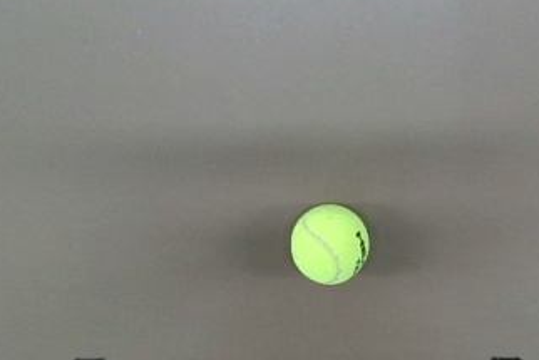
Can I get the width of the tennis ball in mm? 63mm.
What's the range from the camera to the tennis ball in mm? 512mm.
